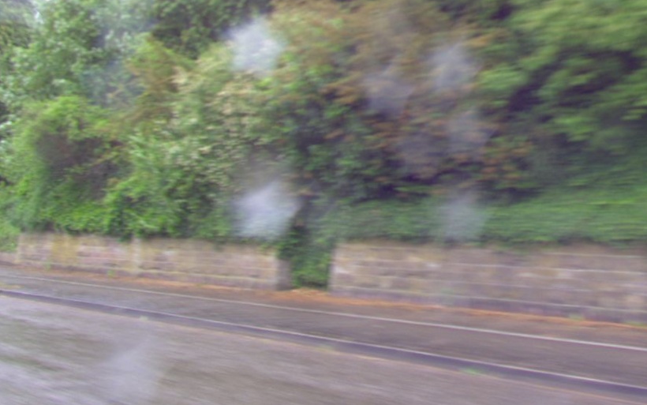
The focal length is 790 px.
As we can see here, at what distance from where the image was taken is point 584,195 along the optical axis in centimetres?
1025

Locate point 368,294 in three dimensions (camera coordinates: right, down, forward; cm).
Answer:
(76, 145, 1282)

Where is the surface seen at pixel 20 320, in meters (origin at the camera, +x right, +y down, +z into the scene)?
(-4.32, 1.68, 12.37)

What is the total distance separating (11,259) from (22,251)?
805 millimetres

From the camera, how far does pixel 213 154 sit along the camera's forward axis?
15438 mm

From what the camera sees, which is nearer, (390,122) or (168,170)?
(390,122)

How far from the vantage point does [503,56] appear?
10935 mm

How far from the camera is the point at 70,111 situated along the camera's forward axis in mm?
20646

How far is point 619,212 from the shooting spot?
947 cm

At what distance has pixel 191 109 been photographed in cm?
1596

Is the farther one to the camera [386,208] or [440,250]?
[386,208]

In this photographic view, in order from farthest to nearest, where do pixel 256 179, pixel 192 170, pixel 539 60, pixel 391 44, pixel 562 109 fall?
1. pixel 192 170
2. pixel 256 179
3. pixel 391 44
4. pixel 562 109
5. pixel 539 60

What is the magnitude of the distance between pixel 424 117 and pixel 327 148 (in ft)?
9.12

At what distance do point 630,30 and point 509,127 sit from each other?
2.61 m

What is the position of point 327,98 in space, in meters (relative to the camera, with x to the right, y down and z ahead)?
(0.10, -1.56, 12.26)

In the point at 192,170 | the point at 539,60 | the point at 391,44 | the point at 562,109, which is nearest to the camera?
the point at 539,60

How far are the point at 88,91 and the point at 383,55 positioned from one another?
14.3 meters

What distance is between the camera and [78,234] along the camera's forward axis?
21.2 m

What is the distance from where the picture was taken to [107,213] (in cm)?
1961

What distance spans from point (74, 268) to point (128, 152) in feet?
11.7

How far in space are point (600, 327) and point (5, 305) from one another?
33.8 ft

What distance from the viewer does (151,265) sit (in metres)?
18.2
